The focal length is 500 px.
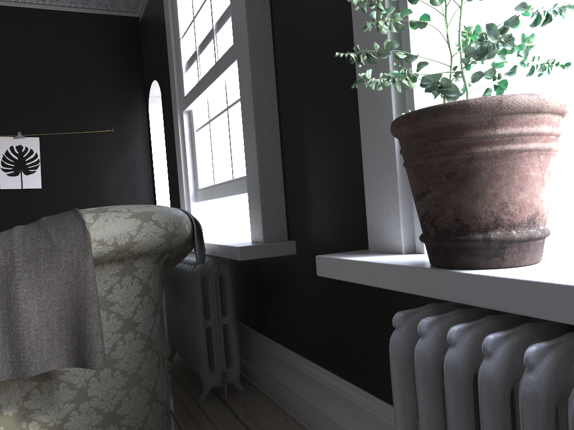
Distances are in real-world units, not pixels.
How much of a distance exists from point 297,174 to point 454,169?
1.40 meters

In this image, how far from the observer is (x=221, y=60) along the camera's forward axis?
2931 millimetres

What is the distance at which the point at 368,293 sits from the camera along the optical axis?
189 cm

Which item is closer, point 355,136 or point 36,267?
point 36,267

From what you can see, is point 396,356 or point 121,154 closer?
point 396,356

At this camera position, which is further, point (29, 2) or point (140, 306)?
point (29, 2)

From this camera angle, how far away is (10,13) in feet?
17.8

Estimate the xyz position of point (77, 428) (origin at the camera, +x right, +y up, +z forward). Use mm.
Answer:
(-814, -790, 1932)

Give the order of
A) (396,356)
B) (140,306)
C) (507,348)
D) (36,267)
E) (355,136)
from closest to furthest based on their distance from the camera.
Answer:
(507,348) < (396,356) < (36,267) < (355,136) < (140,306)

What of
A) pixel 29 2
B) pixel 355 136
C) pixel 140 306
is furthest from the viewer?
pixel 29 2

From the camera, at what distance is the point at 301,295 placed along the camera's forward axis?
7.99 feet

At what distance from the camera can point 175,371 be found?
137 inches

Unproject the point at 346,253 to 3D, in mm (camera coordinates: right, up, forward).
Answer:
(189, -93, 1590)

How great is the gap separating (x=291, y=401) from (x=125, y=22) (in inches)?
202

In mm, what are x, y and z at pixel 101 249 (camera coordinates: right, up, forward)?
(-672, -89, 1796)

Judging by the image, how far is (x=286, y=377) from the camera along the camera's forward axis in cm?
264

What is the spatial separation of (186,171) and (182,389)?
5.54 ft

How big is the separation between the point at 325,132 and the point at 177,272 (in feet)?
5.25

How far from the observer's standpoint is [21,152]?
17.9 feet

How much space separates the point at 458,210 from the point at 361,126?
0.64m

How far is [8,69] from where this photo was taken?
5.43 m

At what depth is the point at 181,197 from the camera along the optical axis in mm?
4056

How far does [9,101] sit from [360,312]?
510 centimetres
